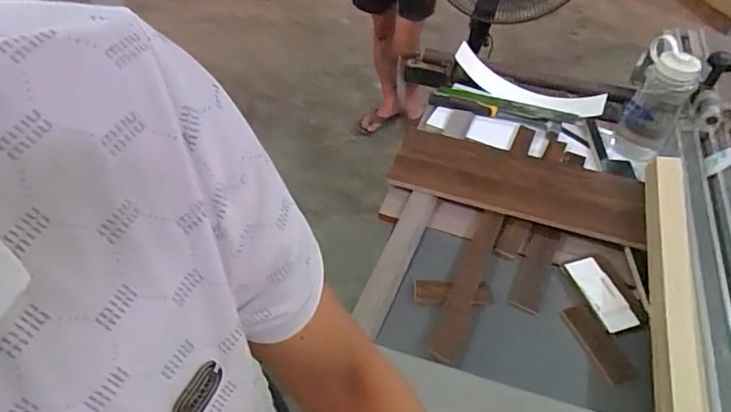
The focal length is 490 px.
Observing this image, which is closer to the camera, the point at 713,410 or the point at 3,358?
the point at 3,358

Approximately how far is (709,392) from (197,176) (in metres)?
0.674

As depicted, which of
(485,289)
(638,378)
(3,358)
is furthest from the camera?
(485,289)

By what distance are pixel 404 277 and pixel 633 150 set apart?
21.27 inches

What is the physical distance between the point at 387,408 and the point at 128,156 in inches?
10.29

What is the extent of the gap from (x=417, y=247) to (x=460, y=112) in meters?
0.359

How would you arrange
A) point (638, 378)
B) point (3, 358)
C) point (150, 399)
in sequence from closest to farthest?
point (3, 358), point (150, 399), point (638, 378)

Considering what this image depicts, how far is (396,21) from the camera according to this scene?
2.017 m

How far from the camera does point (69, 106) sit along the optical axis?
192 millimetres

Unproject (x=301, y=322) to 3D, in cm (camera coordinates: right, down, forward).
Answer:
(-4.1, 7.5, 31.6)

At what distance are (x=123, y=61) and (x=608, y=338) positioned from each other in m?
0.712

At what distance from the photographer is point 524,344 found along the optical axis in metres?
0.695

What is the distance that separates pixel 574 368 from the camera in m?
0.663

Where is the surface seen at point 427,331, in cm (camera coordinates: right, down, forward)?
(8.9, 18.1, 71.2)

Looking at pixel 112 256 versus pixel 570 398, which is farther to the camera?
pixel 570 398

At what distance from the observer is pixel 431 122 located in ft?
3.376

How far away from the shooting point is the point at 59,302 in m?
0.188

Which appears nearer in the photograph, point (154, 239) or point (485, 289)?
point (154, 239)

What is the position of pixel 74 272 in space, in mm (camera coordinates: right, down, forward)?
(-113, 26, 192)

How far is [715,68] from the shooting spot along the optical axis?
85.8 centimetres

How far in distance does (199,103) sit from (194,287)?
8.7 centimetres

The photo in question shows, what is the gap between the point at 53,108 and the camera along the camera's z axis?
188mm

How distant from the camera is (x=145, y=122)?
21.0 centimetres
